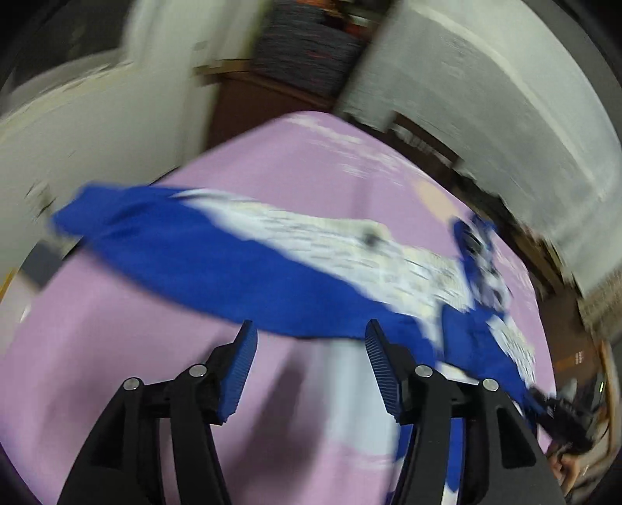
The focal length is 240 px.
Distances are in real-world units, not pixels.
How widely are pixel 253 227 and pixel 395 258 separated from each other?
0.152 meters

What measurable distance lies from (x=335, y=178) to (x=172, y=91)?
100.5cm

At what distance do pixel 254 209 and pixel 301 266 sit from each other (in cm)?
7.5

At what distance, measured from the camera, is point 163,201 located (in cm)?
15.7

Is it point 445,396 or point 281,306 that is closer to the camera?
point 445,396

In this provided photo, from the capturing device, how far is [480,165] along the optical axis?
34.69 inches

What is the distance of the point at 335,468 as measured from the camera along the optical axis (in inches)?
4.40

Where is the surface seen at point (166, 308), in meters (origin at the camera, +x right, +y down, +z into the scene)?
(-0.096, 0.029, 0.134)

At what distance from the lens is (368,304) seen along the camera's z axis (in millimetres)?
195

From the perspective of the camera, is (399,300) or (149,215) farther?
(399,300)

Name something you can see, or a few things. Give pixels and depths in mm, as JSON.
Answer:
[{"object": "pink tabletop", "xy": [117, 350], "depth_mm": 103}]

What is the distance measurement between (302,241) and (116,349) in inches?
7.04

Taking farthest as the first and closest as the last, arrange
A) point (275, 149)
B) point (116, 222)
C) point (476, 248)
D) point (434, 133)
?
point (434, 133) > point (476, 248) > point (275, 149) > point (116, 222)

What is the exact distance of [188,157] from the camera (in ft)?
3.883

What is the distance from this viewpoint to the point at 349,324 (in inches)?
6.92

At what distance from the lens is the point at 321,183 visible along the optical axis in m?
0.311

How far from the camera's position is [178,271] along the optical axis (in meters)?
0.143

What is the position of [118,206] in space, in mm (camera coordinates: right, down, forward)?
(-143, -42, 129)
